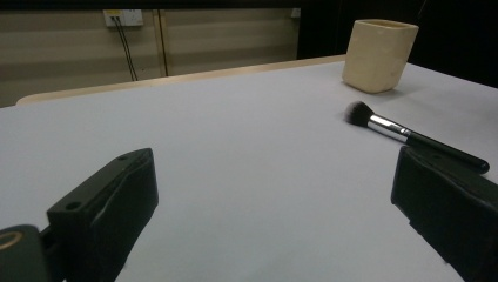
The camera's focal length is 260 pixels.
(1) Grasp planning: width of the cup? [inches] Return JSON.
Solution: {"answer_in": 3.9}
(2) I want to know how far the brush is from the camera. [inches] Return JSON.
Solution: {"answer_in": 13.4}
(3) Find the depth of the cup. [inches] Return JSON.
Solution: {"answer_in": 15.4}
